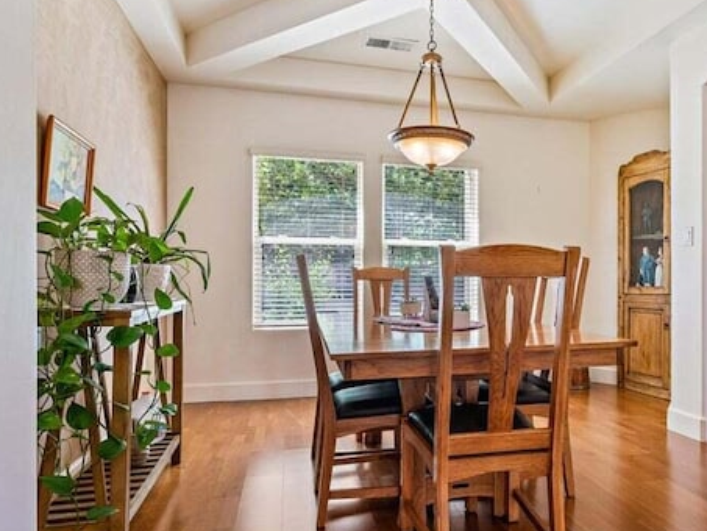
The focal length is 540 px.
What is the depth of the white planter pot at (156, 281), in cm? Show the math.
Edges: (153, 263), (153, 303)
Real span ≈ 16.4 cm
Span in pixels = 303 - 263 = 40 px
Depth = focal length * real span / span in pixels = 540 * 16.4 / 40 = 221.4 cm
